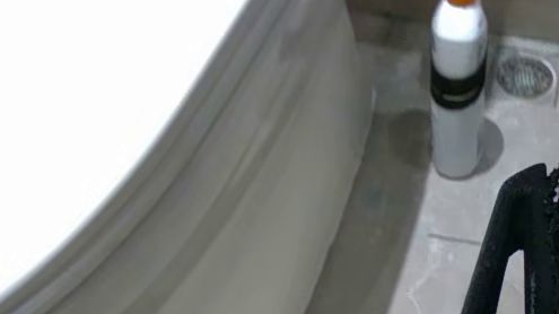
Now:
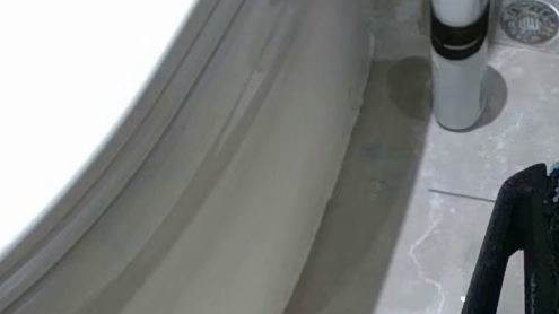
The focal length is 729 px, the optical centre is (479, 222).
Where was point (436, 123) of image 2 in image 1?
[435, 171]
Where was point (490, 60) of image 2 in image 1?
[487, 112]
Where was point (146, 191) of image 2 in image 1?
[165, 220]
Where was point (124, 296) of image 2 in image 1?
out of view
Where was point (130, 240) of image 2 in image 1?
[148, 266]
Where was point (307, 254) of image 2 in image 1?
[310, 296]
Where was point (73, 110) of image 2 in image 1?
[103, 143]
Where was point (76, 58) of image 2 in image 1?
[106, 97]
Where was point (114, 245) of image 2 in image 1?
[134, 270]
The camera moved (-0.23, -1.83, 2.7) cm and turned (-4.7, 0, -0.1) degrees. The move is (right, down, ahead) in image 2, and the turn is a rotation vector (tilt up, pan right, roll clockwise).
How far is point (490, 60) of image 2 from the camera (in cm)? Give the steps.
Match in image 1: (487, 112)
Lens distortion: small
With the camera's turn undone = (487, 112) rotated by (4.7, 0, 0.1) degrees = (487, 50)
Shift in y = 50 - 60 = -10 px
Pixels from centre = 50 - 222 = -172 px
Depth = (focal length * move down - pixels from centre * move ahead) / shift = (729 * (-1.83) - (-172) * 2.7) / (-10) = (-1334.07 - (-464.4)) / (-10) = -869.67 / (-10) = 87.0 cm
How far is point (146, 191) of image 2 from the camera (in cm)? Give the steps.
Match in image 1: (165, 220)
Lens distortion: small
With the camera's turn undone = (165, 220) rotated by (4.7, 0, 0.1) degrees = (164, 160)
Shift in y = 160 - 191 = -31 px
Pixels from centre = 160 - 222 = -62 px
Depth = (focal length * move down - pixels from centre * move ahead) / shift = (729 * (-1.83) - (-62) * 2.7) / (-31) = (-1334.07 - (-167.4)) / (-31) = -1166.67 / (-31) = 37.6 cm
